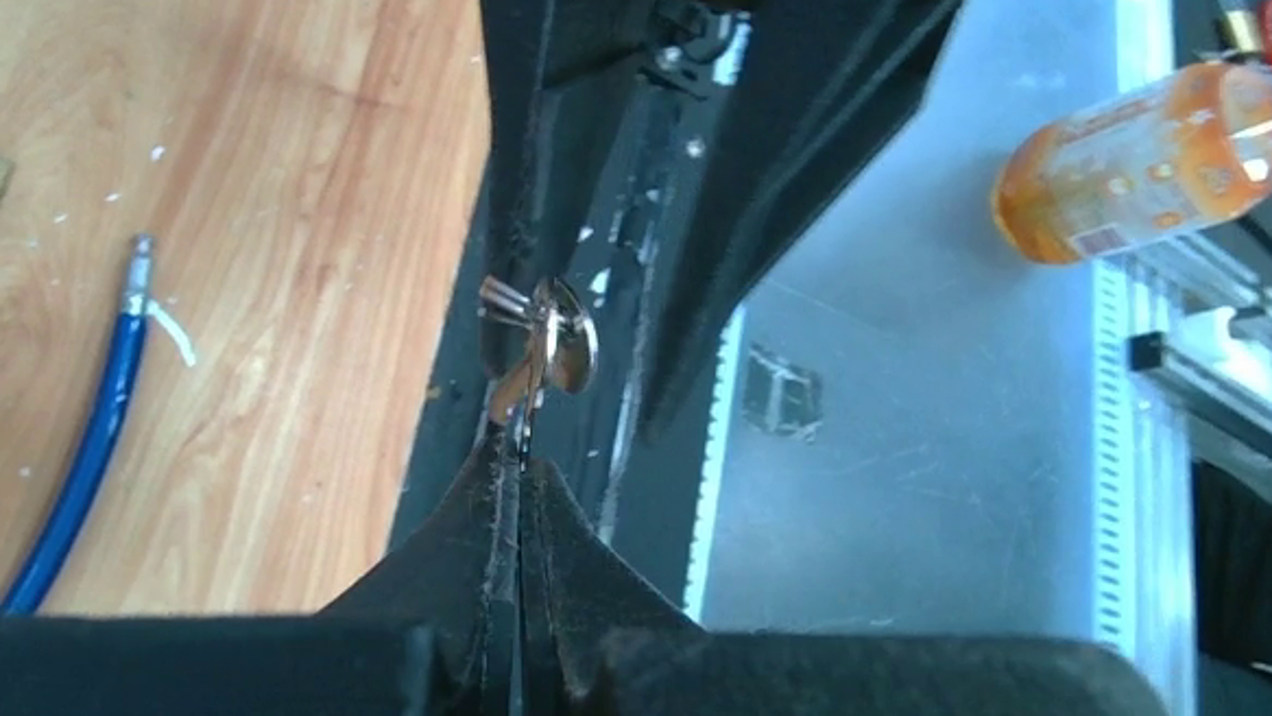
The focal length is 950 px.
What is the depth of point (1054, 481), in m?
0.638
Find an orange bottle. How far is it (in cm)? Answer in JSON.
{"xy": [1150, 166], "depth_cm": 56.6}
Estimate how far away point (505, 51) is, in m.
0.123
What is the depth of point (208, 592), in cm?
35.5
